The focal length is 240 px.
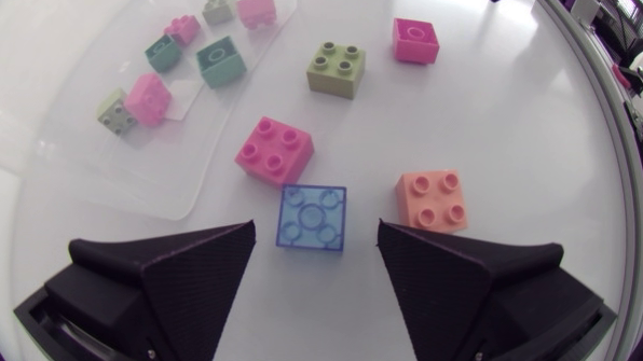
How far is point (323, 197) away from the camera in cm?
11.6

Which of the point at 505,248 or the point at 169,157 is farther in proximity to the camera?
the point at 169,157

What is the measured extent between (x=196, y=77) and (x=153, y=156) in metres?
0.078

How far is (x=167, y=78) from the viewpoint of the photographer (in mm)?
183

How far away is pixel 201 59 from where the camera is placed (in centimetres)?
15.2

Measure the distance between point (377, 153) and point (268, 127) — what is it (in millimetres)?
65

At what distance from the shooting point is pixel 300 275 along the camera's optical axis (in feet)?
0.399

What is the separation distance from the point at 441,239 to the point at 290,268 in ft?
0.269

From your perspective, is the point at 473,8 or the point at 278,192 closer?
the point at 278,192

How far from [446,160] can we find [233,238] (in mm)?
124

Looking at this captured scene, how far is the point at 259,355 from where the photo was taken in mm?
107

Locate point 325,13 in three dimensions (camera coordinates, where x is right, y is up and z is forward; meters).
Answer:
(0.005, 0.158, 0.193)

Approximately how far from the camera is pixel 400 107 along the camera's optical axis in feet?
0.491

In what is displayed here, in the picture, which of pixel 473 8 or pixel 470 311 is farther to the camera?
pixel 473 8

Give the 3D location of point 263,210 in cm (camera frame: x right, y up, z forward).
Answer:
(-3.2, -1.7, 13.5)

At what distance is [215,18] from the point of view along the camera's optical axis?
206 mm

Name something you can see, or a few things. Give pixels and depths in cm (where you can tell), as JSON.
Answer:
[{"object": "orange square brick", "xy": [434, 199], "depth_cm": 10.9}, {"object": "see-through blue square brick", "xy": [312, 217]}]

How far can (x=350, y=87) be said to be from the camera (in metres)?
0.144
